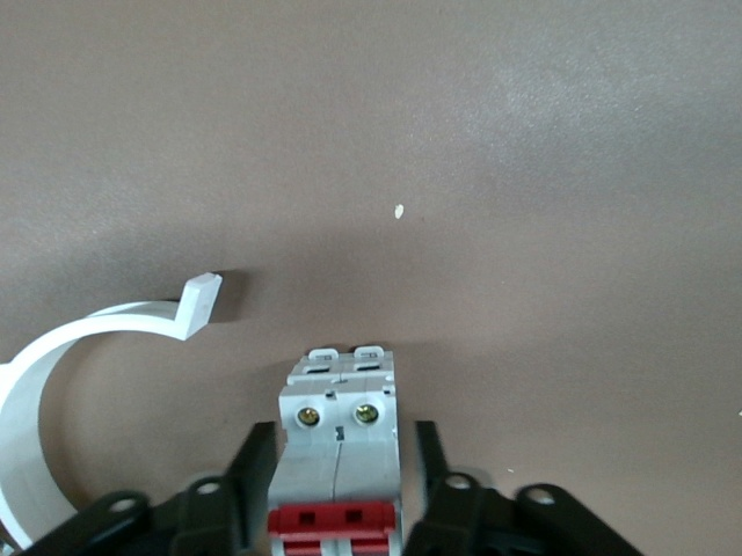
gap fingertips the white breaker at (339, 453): 3.3 cm
